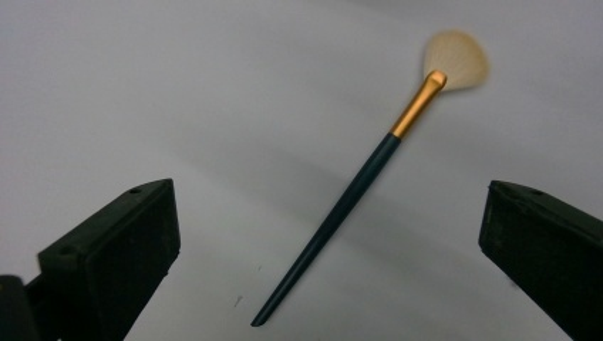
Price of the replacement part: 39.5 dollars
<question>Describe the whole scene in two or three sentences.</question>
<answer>A slim brush with a dark handle, a gold-coloured metal section and pale, fanned bristles lies diagonally on a plain, light-coloured surface. Two black gripper fingers reach in from the left and right edges of the photo.</answer>
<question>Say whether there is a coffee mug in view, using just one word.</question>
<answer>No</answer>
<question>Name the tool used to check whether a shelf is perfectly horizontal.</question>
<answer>A spirit level is used to check whether a shelf is horizontal.</answer>
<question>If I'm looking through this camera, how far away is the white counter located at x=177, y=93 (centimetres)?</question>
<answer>16.4 cm.</answer>
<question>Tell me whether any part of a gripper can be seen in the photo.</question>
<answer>Yes, parts of a gripper can be seen.</answer>
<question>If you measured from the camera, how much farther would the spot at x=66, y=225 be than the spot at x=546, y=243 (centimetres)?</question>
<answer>9.8 cm.</answer>
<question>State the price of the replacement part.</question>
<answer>The replacement part costs 39.5 dollars.</answer>
